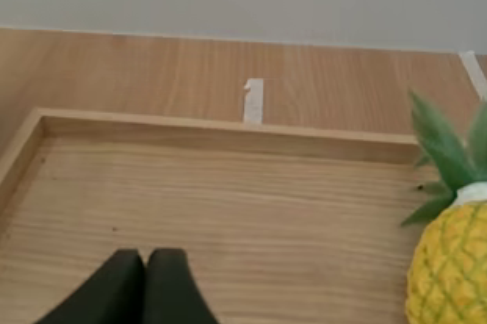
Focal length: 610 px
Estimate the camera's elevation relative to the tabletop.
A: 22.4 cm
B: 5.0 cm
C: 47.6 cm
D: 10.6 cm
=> A
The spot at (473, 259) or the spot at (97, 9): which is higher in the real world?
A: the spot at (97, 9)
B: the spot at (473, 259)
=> B
